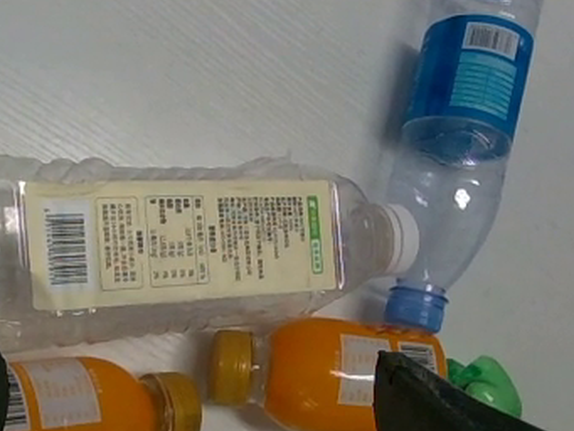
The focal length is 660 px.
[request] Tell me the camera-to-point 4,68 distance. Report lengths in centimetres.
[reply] 33.0 cm.
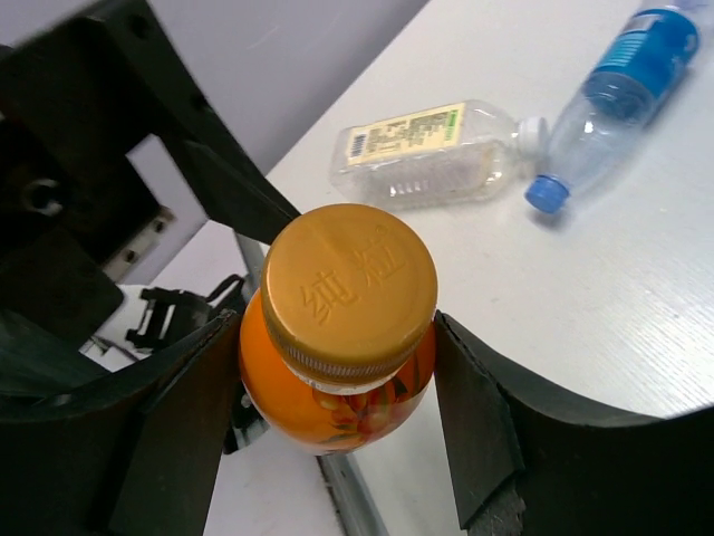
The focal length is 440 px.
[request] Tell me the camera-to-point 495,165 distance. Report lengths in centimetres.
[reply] 42.2 cm.
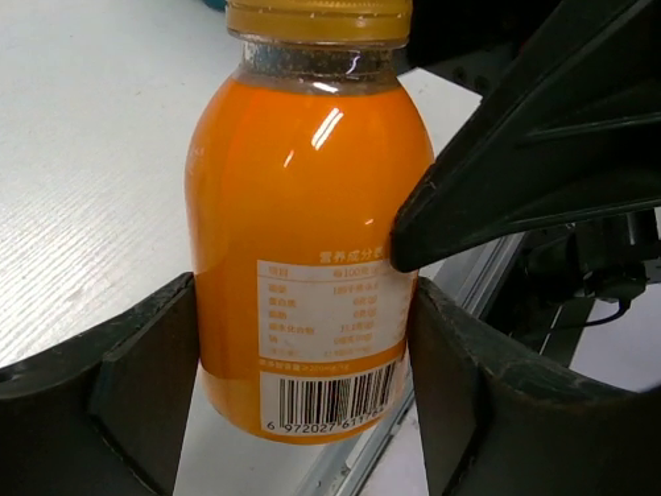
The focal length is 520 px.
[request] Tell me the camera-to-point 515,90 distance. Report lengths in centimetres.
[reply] 9.9 cm.
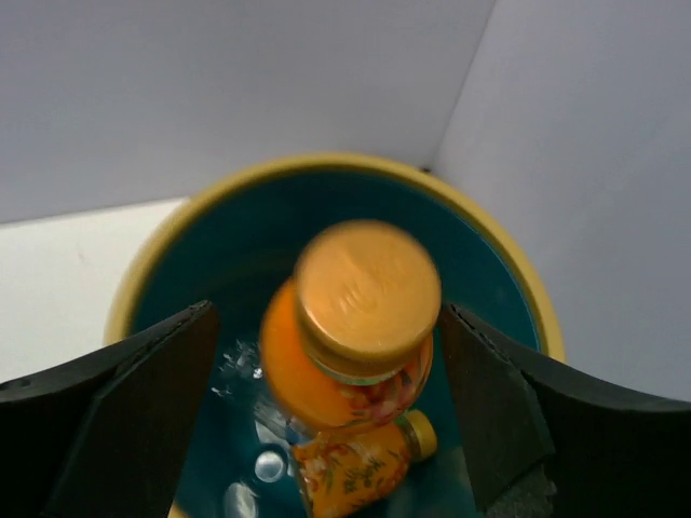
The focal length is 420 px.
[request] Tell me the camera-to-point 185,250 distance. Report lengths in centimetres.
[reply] 26.6 cm.
